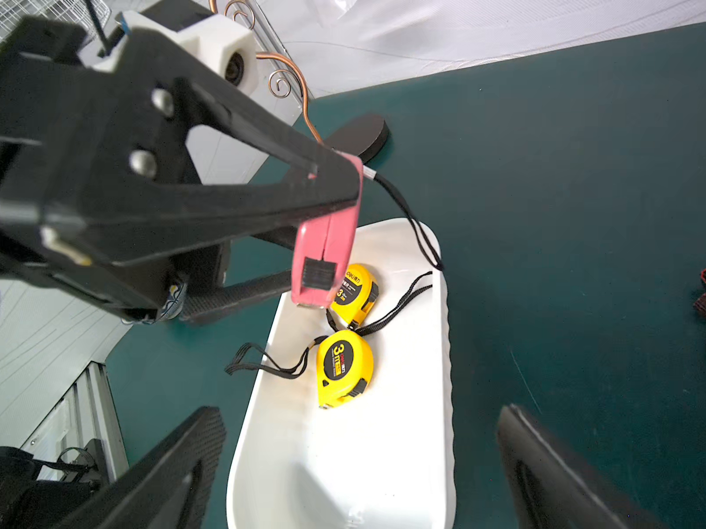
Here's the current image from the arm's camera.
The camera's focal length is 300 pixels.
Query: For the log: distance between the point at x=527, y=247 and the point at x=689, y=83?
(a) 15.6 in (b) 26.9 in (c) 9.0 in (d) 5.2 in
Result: (c) 9.0 in
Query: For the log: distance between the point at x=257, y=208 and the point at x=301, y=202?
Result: 0.6 in.
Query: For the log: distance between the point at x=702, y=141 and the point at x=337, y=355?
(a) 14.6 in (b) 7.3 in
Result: (a) 14.6 in
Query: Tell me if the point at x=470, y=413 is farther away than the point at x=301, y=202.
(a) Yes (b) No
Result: (a) Yes
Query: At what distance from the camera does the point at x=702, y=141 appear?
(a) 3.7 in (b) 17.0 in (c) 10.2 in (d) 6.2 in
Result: (c) 10.2 in
